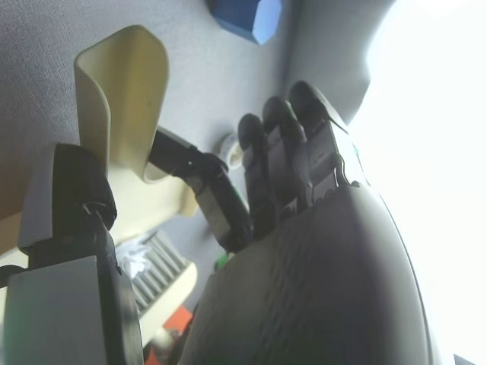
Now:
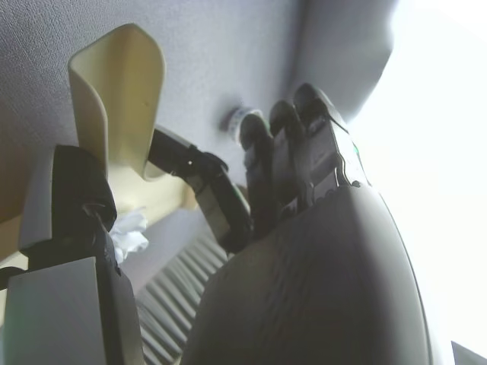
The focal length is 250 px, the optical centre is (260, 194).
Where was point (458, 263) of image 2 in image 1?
[444, 274]
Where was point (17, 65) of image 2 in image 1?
[30, 116]
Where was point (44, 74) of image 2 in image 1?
[53, 121]
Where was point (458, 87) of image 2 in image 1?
[432, 112]
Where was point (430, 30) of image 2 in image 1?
[404, 63]
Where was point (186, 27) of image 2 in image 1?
[180, 69]
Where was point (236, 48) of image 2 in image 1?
[226, 82]
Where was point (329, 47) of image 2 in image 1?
[313, 76]
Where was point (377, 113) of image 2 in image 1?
[360, 135]
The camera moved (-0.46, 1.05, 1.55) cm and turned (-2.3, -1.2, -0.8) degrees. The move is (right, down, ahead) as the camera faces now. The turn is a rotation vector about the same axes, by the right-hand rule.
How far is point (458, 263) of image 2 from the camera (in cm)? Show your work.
In image 1: (444, 274)
Lens distortion: small
Without the rotation = (444, 274) rotated by (2.3, 1.2, 0.8) degrees = (449, 267)
Parallax in x = 449 - 458 = -9 px, too small to triangulate
Estimated depth ≈ 42.9 cm
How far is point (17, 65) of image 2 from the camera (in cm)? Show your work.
In image 1: (30, 116)
Lens distortion: too large to triangulate
Estimated depth ≈ 10.1 cm
